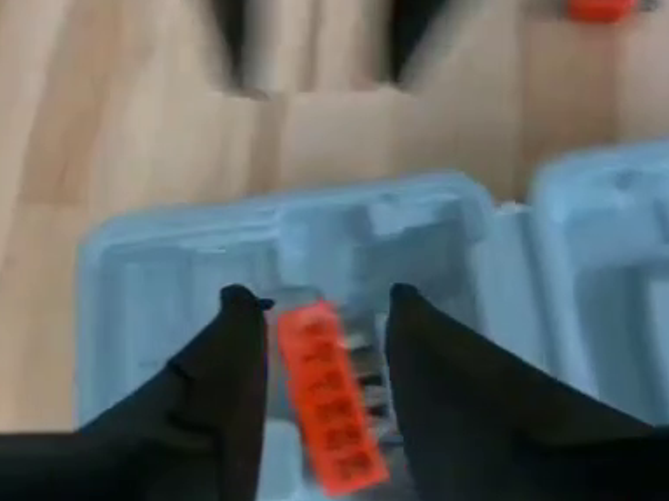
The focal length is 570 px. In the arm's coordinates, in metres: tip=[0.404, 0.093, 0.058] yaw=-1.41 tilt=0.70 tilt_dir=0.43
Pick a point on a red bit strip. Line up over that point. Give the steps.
Red bit strip: pixel (329, 404)
Going straight down, the gripper lands at: (356, 343)
Error right in the image ≈ -0.008 m
Error up in the image ≈ -0.016 m
Image right, in the arm's axes = (cos(yaw), sin(yaw)) = (cos(-1.41), sin(-1.41)) = (0.160, -0.987)
Image up, in the arm's axes = (-sin(yaw), cos(yaw)) = (0.987, 0.160)
Move = error right × image right + error up × image up = -0.008 × (0.160, -0.987) + (-0.016) × (0.987, 0.160) = (-0.017, 0.005) m
New position = tip + move = (0.404, 0.093) + (-0.017, 0.005) = (0.387, 0.098) m
Distance to move = √((-0.017)² + 0.005²) = 0.018 m
Already lined up (within 0.02 m)? 0.018 < 0.02, so yes
